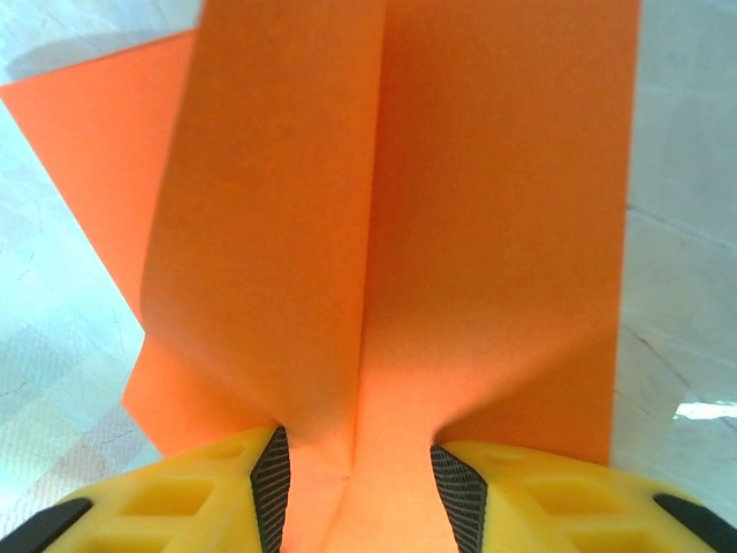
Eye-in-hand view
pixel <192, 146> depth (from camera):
62 mm.
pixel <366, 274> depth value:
64 mm.
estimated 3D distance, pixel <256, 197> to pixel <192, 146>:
11 mm.
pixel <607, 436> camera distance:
65 mm.
